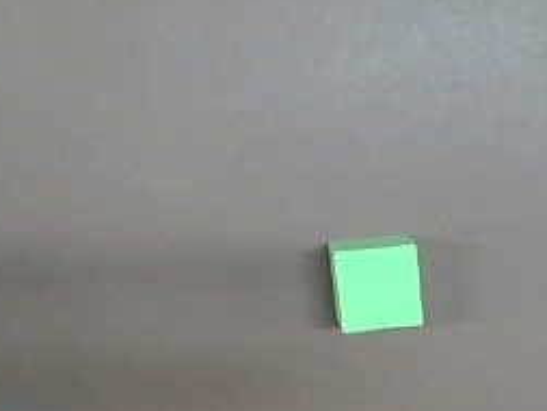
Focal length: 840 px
Does the green cube at (375, 267) stay within the width that fits between gripper fingers opened to 25 mm? Yes or no?
Answer:
no
Should the green cube at (375, 267) go left or right if it is to be horizontally centred in this photo?
Answer:
left
